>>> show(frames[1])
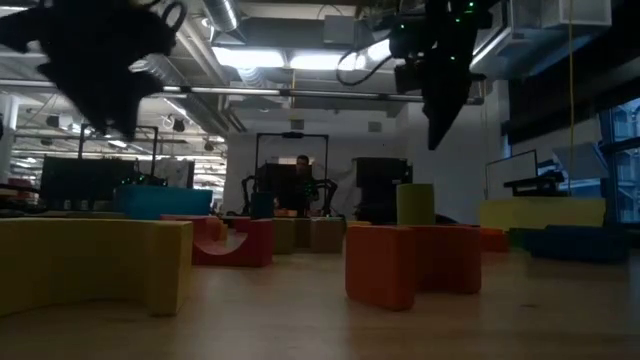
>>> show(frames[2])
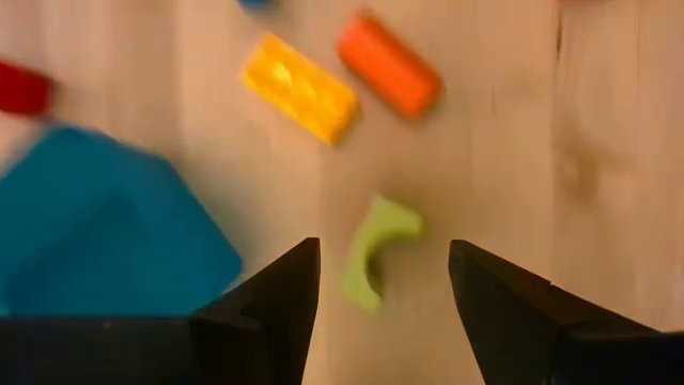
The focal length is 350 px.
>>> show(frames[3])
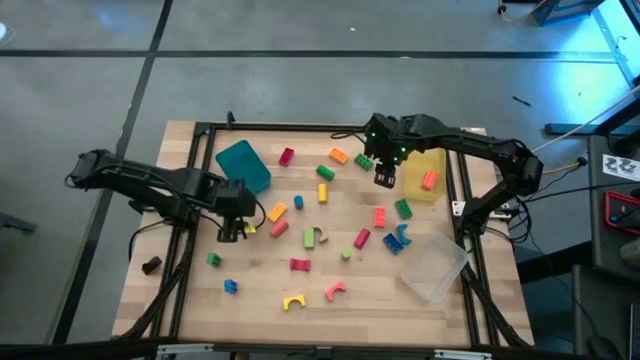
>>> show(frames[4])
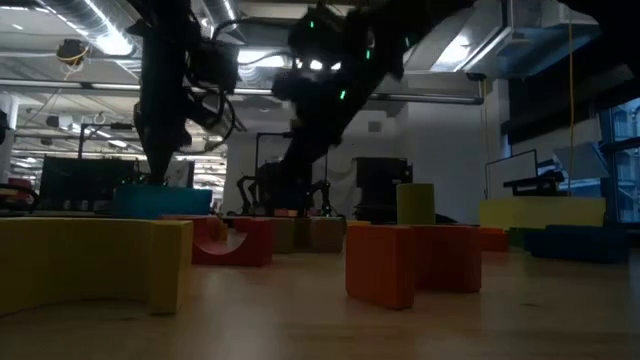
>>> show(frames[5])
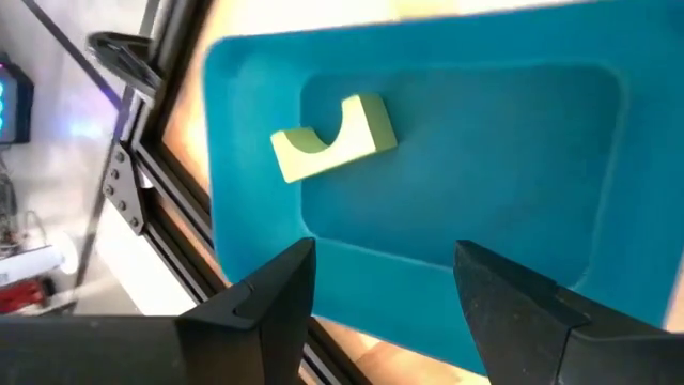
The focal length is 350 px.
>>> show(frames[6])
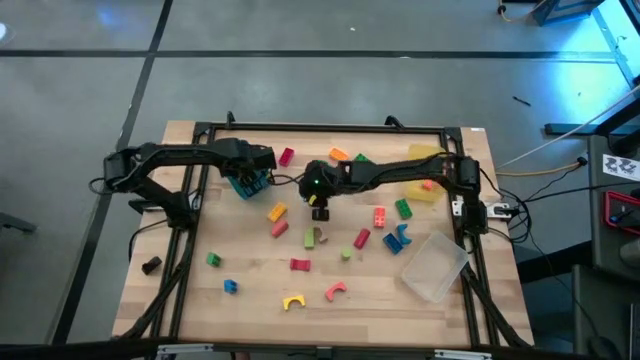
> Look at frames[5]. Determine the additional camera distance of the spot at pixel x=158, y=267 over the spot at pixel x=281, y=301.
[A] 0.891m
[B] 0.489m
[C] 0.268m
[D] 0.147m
[C] 0.268m
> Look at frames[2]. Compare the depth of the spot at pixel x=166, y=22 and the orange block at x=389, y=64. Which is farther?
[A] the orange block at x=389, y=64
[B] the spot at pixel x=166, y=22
[B] the spot at pixel x=166, y=22
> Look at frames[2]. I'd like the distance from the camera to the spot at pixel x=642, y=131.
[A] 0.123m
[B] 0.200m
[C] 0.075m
[B] 0.200m
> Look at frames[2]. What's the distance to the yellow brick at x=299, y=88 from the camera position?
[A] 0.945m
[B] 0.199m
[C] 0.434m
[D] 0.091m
[B] 0.199m
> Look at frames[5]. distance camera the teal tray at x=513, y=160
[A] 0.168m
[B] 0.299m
[A] 0.168m
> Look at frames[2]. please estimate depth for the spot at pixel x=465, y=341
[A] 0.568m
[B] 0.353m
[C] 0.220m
[C] 0.220m
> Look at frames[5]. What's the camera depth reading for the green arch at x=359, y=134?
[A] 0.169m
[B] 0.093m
[A] 0.169m
